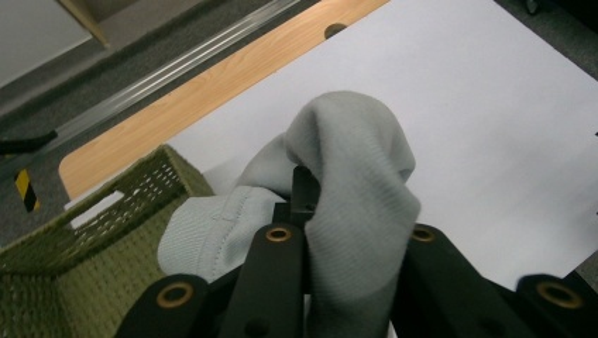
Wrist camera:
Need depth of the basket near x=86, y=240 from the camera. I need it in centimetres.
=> 41.4 centimetres.
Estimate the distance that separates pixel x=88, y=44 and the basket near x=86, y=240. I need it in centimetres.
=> 124.6 centimetres.
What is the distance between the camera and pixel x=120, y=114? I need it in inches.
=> 50.2 inches.
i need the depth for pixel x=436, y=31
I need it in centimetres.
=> 53.0 centimetres.
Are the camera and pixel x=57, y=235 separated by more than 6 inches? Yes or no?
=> Yes.
